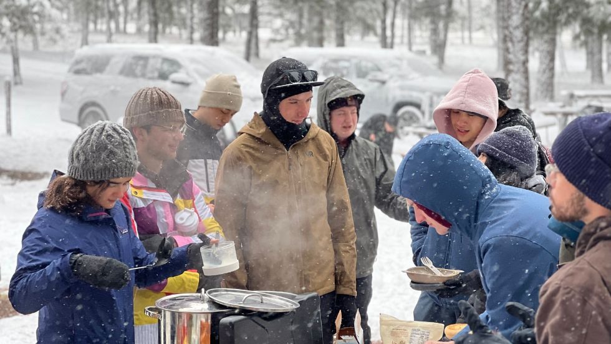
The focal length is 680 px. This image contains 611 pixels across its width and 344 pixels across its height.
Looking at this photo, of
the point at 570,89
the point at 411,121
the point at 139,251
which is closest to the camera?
the point at 139,251

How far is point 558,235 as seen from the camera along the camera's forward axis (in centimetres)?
236

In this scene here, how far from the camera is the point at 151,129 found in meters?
3.77

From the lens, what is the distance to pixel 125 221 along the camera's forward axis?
10.6 ft

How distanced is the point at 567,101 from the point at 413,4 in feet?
107

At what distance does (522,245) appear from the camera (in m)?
2.37

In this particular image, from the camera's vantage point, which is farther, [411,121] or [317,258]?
[411,121]

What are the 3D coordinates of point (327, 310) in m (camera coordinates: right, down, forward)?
(0.13, 0.80, 3.96)

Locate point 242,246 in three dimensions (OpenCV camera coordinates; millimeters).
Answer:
(-351, 416, 3822)

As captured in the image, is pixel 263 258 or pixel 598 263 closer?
pixel 598 263

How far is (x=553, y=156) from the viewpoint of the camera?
2.03 metres

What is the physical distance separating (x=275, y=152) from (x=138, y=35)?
57927 mm

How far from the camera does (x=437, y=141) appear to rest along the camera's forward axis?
2697 millimetres

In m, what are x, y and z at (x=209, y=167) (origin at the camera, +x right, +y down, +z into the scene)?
(-0.67, -0.03, 4.76)

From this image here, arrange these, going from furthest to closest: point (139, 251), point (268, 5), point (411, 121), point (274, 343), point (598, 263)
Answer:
point (268, 5) → point (411, 121) → point (139, 251) → point (274, 343) → point (598, 263)

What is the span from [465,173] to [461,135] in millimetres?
1772

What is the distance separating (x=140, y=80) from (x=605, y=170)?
46.5 feet

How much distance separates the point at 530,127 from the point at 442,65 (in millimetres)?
39868

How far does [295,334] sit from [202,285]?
1096mm

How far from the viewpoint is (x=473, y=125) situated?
4.29 meters

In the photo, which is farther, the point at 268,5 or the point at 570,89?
the point at 268,5

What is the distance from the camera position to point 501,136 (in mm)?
3627

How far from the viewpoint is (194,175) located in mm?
4734
